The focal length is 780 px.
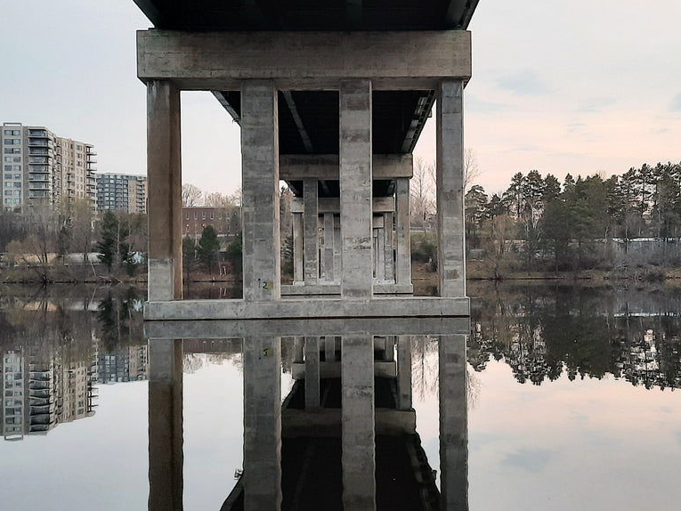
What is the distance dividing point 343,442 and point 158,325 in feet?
64.6

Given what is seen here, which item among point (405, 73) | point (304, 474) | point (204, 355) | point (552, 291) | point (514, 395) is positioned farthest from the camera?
point (552, 291)

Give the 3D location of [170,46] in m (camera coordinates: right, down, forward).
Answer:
(-6.01, -7.40, 28.05)

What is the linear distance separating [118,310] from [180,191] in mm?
11201

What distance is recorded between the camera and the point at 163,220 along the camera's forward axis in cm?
2889

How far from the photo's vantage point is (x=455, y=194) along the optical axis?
28.1m

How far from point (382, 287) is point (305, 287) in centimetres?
578

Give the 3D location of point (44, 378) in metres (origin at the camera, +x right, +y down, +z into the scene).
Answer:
(-5.18, 2.17, 13.95)

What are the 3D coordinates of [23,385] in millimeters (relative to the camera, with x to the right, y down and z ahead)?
(-5231, 2163, 13147)

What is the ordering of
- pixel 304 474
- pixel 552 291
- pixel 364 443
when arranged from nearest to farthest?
pixel 304 474 → pixel 364 443 → pixel 552 291

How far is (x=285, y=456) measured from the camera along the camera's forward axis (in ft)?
25.1

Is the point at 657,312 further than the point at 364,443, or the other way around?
the point at 657,312

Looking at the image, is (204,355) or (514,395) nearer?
(514,395)

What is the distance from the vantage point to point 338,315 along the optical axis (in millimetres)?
27596

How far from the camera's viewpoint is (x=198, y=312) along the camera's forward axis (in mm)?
28656

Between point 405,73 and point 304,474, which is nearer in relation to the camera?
point 304,474

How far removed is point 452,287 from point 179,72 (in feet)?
40.8

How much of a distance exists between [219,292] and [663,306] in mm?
33613

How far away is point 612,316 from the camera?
1155 inches

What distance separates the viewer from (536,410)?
9925 mm

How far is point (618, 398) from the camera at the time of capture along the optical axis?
10738 millimetres

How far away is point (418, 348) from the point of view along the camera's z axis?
725 inches

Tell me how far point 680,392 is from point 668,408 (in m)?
1.56
